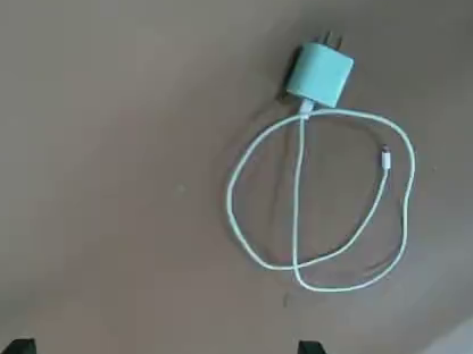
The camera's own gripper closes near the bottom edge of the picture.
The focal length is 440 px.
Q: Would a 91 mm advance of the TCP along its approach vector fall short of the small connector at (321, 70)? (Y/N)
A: Y
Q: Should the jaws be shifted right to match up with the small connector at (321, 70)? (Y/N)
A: Y
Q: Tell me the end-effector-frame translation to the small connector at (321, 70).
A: 109 mm to the right, 133 mm up and 225 mm forward
